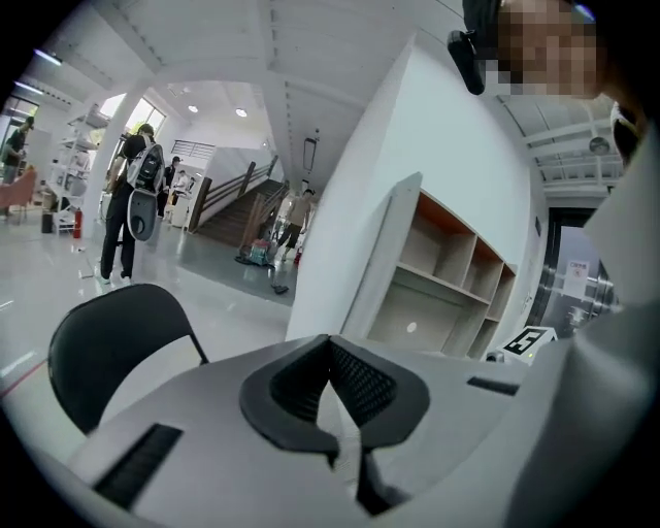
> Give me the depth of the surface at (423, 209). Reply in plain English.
The camera is separated from the surface at (423, 209) by 46.7 centimeters.
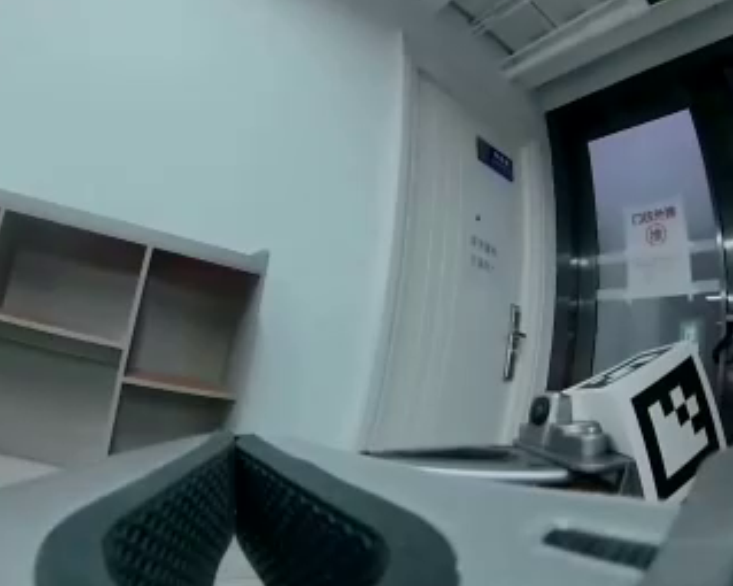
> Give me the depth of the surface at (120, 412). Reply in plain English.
The camera is separated from the surface at (120, 412) by 63.9 centimeters.
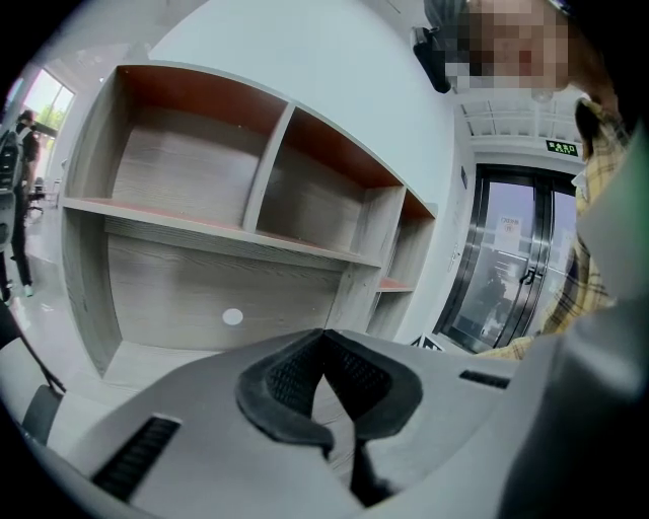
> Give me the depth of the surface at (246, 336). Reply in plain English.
The camera is separated from the surface at (246, 336) by 37.3 centimeters.
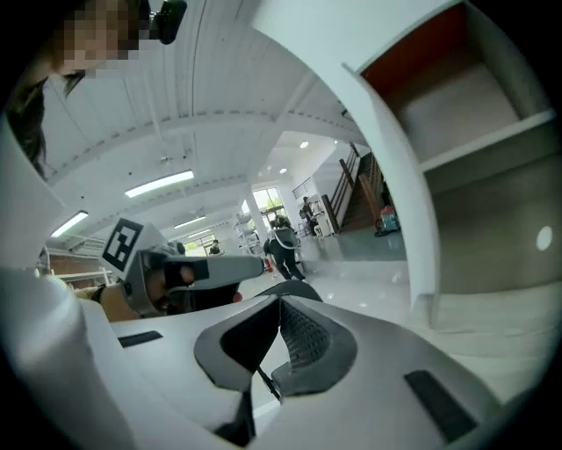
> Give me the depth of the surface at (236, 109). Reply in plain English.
The camera is separated from the surface at (236, 109) by 152.1 centimeters.
